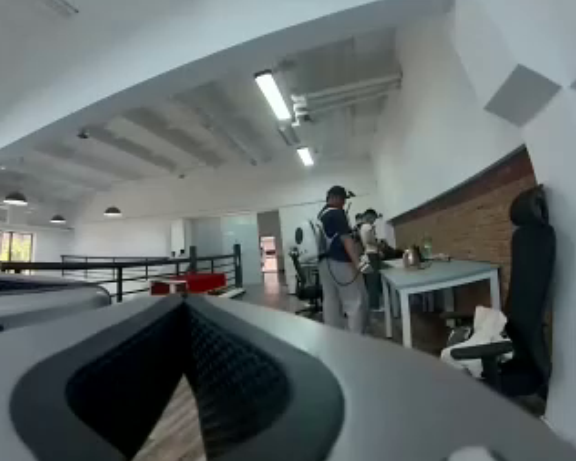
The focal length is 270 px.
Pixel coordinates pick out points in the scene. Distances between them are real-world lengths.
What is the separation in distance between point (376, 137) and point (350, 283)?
377.9cm

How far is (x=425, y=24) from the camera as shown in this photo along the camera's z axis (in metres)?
1.947

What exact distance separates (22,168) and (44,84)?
13.287ft

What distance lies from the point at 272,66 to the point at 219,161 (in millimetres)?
3419

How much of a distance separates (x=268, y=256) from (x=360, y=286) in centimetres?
327.5

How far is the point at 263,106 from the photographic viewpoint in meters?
4.334

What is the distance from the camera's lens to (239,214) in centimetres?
594.4

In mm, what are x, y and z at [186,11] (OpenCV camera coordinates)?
(-561, -1374, 1293)

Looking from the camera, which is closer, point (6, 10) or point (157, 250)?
point (6, 10)

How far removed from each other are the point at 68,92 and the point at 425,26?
3081 millimetres

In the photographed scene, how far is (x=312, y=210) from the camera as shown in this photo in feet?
20.247

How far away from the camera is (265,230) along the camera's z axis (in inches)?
238.55

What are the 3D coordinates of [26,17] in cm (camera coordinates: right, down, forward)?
(-261.1, -215.3, 139.5)

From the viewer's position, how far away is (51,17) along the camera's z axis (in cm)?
154.5

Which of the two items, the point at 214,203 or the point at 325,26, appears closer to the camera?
the point at 325,26

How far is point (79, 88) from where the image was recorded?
1.468 metres

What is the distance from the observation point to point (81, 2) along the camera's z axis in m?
1.533

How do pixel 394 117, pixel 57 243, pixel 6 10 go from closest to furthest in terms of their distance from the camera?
pixel 6 10 → pixel 394 117 → pixel 57 243

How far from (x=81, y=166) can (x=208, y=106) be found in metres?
3.247

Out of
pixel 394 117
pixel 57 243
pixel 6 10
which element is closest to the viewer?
pixel 6 10

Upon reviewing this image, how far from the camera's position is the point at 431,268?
284.8 centimetres

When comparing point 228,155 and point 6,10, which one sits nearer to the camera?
point 6,10

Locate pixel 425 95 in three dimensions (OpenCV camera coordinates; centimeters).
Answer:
(145.1, -124.2, 256.8)
